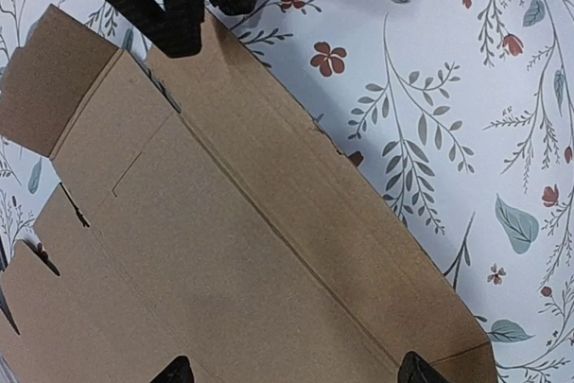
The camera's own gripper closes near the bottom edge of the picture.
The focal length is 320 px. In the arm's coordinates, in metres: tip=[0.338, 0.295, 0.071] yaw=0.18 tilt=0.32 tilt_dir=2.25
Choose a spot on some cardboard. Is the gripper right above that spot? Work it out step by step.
Cardboard: pixel (238, 251)
Where the gripper would land: (314, 297)
Gap right in the image ≈ -0.037 m
Gap up in the image ≈ 0.022 m
Image right, in the arm's axes = (cos(yaw), sin(yaw)) = (cos(0.18), sin(0.18)) = (0.984, 0.179)
Image up, in the arm's axes = (-sin(yaw), cos(yaw)) = (-0.179, 0.984)
Move = gap right × image right + gap up × image up = -0.037 × (0.984, 0.179) + 0.022 × (-0.179, 0.984) = (-0.040, 0.015) m
Goal = tip + move = (0.338, 0.295) + (-0.040, 0.015) = (0.298, 0.310) m
Length of the move = √((-0.040)² + 0.015²) = 0.043 m
Lined up (within 0.02 m)? 0.043 ≥ 0.02, so no
